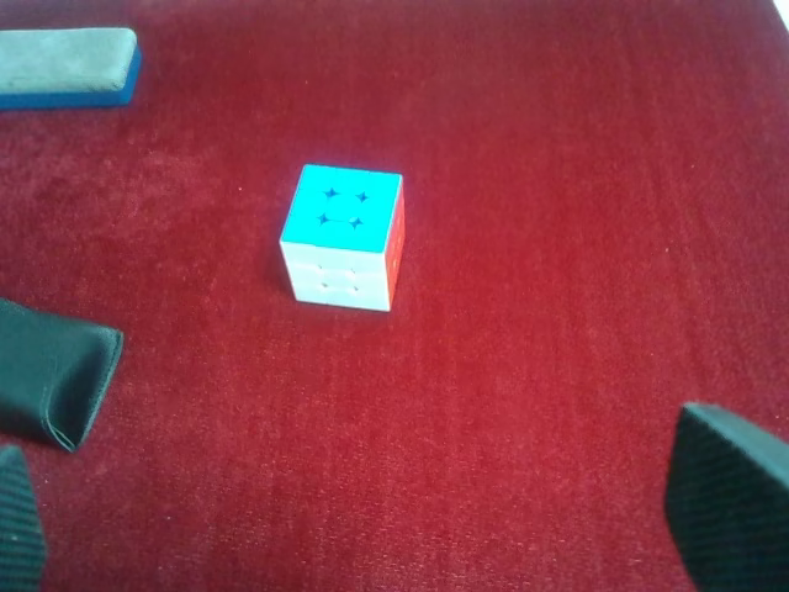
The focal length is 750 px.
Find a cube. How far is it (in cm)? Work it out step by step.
Location: (343, 233)
Opposite edges: (334, 305), (349, 169)
Size in pixels = √((349 - 334)² + (305 - 169)²) = 137 px
Physical size ≈ 7.6 cm
Depth = focal length × physical size / size in pixels = 750 × 7.6 / 137 = 41.6 cm
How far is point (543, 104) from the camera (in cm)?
51.4
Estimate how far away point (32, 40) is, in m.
0.536
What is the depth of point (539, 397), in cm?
39.4
